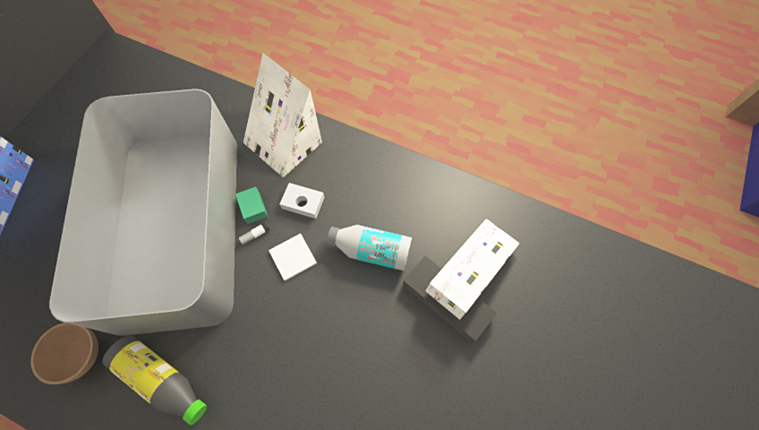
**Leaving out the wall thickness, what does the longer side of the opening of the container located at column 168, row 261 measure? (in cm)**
around 35.0 cm

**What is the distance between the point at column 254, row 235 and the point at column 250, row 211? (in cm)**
around 3.9 cm

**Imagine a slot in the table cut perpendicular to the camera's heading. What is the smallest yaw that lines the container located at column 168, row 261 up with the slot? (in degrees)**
around 84°

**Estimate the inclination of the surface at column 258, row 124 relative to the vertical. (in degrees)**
around 33°

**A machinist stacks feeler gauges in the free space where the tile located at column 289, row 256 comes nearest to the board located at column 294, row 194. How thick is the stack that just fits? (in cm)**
around 3.5 cm

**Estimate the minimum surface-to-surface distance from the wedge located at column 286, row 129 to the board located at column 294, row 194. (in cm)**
around 2.6 cm

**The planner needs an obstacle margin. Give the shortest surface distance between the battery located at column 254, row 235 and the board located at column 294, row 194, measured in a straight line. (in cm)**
around 3.7 cm

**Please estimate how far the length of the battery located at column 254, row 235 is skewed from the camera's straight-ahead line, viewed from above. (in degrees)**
around 57°

